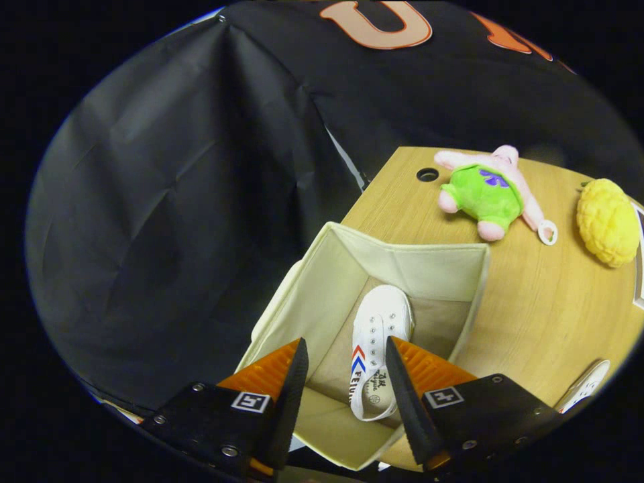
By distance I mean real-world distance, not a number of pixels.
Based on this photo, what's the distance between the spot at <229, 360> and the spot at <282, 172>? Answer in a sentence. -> The distance from the spot at <229, 360> to the spot at <282, 172> is 850 millimeters.
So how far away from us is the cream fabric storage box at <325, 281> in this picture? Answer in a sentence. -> Judging by eye, the cream fabric storage box at <325, 281> is 294 millimeters from the camera.
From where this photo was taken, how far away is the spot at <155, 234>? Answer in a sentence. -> The camera sees the spot at <155, 234> at a depth of 540 millimeters.
